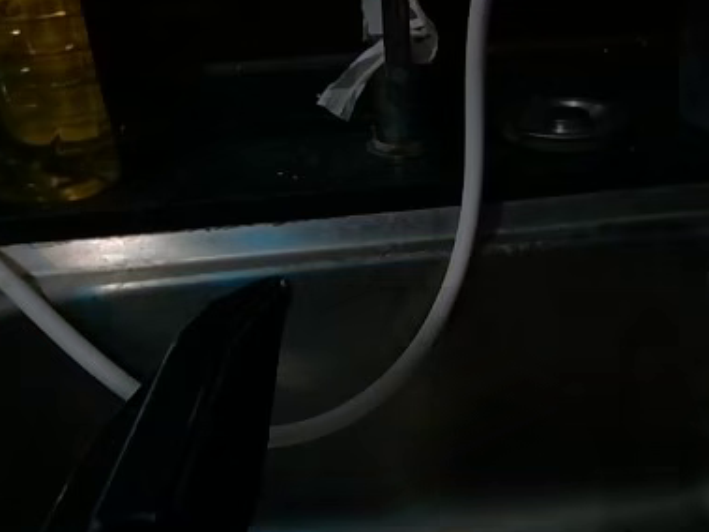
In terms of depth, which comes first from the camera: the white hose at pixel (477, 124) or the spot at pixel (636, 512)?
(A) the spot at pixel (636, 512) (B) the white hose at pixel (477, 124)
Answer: (B)
